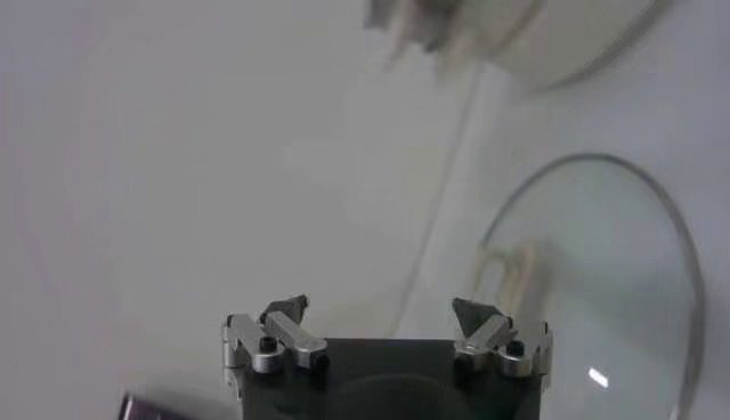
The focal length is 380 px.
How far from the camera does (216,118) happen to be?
26.37 inches

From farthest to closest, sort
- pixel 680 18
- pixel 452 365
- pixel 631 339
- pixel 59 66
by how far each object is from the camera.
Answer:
pixel 59 66 → pixel 680 18 → pixel 631 339 → pixel 452 365

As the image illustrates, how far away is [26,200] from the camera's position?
66.5 cm

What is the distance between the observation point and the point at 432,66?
68.6cm

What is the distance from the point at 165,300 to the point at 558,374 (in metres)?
0.664

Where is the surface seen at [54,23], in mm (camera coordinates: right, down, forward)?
(-532, -320, 633)

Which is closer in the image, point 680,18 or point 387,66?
point 680,18

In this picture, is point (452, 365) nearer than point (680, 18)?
Yes

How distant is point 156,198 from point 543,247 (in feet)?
2.099

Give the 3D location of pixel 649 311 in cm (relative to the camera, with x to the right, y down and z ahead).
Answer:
(18.2, 6.4, 23.8)

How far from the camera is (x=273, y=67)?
0.666 meters

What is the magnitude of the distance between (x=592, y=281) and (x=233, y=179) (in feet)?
1.921

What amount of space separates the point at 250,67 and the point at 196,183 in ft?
0.748

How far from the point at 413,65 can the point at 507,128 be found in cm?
25.5

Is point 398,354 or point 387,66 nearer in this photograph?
point 398,354

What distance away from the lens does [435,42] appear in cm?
35.2

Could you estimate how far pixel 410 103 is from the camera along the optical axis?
0.687m

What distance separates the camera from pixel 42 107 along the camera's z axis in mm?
649

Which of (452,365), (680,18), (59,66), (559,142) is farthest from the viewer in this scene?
(59,66)

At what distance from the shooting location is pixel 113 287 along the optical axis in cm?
68.9

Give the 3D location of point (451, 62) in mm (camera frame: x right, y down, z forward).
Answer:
(78, -139, 348)

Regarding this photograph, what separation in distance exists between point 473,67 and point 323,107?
0.935 feet

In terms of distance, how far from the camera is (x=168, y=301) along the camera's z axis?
0.698 metres
